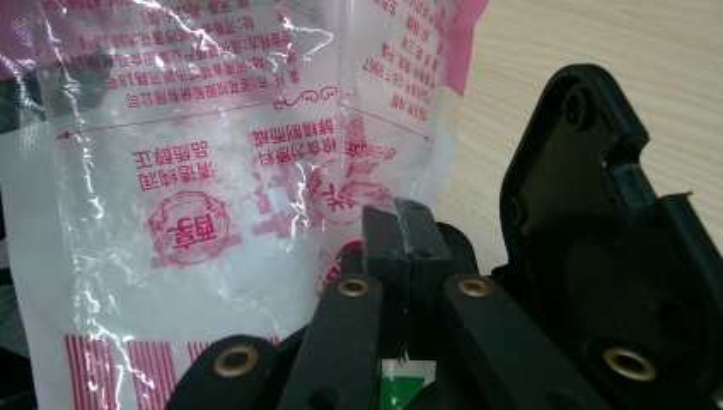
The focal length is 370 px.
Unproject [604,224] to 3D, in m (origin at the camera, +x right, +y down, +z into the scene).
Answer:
(0.053, 0.004, 0.080)

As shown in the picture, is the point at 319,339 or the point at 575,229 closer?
the point at 319,339

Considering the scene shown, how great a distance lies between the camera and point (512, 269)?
0.437 ft

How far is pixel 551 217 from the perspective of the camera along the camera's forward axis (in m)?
0.107

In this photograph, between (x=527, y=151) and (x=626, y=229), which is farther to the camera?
(x=527, y=151)

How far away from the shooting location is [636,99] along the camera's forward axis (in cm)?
25.2

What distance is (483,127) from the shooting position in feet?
0.899

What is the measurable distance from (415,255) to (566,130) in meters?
0.050

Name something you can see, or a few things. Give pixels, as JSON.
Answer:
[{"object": "bag", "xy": [205, 171]}]

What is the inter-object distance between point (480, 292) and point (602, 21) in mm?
322

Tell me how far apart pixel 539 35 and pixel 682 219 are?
0.974ft

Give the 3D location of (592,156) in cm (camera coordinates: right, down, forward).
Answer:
(5.2, -1.1, 8.2)

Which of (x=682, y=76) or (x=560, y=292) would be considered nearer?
(x=560, y=292)

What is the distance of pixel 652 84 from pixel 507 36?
113 millimetres

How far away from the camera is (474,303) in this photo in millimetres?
69

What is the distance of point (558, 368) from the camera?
52 mm

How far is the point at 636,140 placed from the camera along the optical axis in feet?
0.228

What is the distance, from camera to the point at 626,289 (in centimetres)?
7.5
